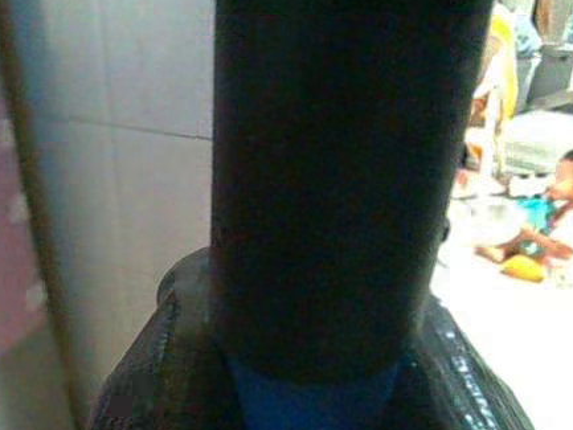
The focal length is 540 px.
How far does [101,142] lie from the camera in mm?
724

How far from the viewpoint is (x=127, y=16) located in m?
0.646

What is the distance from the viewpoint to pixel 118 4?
25.38 inches

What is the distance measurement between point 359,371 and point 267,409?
0.011 m

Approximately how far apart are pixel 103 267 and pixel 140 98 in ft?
0.909

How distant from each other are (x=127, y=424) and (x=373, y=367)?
2.8 centimetres

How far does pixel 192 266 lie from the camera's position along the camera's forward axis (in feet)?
0.251

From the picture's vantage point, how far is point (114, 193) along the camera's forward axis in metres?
0.748

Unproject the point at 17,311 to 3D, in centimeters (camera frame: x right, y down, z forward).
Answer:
(-35.7, 12.8, 68.3)

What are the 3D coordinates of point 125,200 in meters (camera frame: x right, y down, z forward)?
(-0.228, -0.020, 0.746)

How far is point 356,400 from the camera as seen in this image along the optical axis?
61mm

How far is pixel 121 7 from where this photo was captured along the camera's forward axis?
64.4 centimetres

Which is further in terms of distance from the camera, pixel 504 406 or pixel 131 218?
pixel 131 218

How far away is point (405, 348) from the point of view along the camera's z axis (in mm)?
63

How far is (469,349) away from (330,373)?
1.8 centimetres

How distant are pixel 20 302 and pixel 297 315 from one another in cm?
73.2

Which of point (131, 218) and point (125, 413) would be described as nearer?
point (125, 413)

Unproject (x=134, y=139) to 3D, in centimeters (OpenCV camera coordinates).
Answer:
(-20.2, -10.0, 70.5)

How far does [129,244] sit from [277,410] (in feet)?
2.447

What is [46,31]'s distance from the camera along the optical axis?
68.4 centimetres
